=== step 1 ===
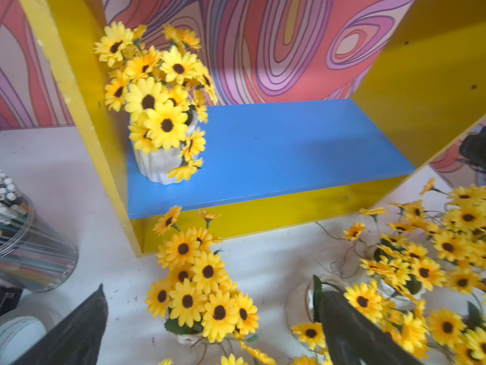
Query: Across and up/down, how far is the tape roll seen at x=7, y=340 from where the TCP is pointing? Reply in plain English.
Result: Shift 28.1 cm to the left and 22.9 cm down.
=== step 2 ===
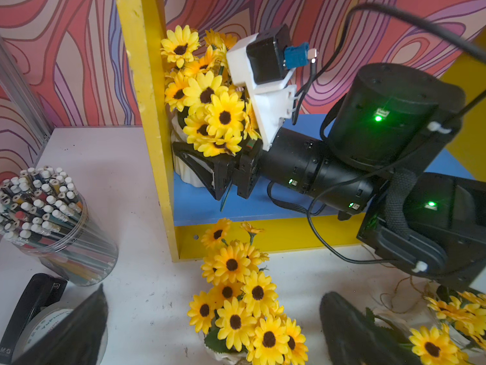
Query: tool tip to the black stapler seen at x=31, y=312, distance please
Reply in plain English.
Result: roughly 33.9 cm
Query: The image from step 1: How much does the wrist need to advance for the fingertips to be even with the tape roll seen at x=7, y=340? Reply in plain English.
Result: Close to 11.1 cm.
